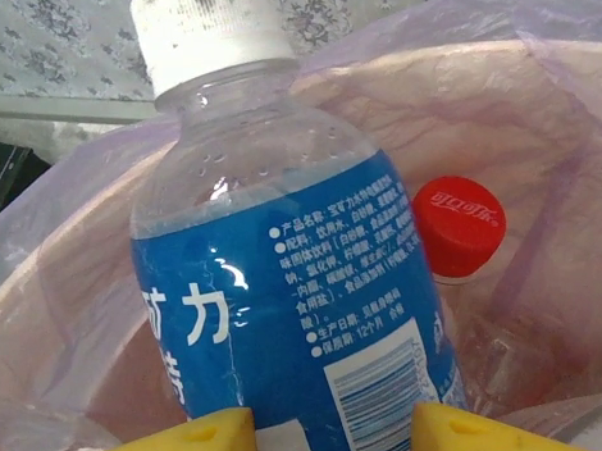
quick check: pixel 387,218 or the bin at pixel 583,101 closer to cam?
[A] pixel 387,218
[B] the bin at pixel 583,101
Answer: A
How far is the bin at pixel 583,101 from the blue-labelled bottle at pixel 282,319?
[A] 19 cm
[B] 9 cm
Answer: B
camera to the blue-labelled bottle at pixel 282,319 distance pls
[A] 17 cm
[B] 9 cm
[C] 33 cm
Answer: B
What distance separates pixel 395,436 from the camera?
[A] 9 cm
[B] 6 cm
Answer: A
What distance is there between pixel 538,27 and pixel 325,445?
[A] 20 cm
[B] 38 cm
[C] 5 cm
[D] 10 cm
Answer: D
